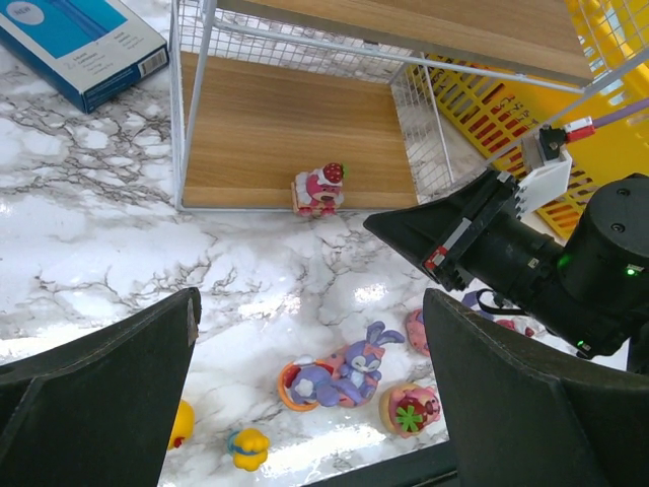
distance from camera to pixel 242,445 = 0.320 m
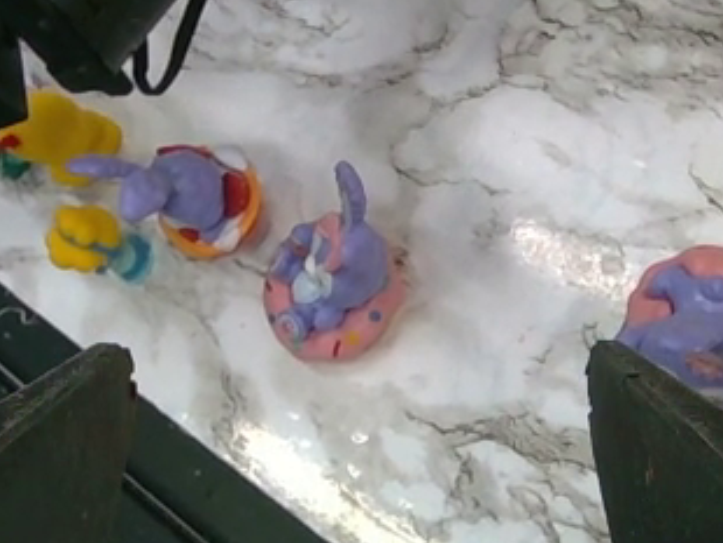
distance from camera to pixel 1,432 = 0.105 m
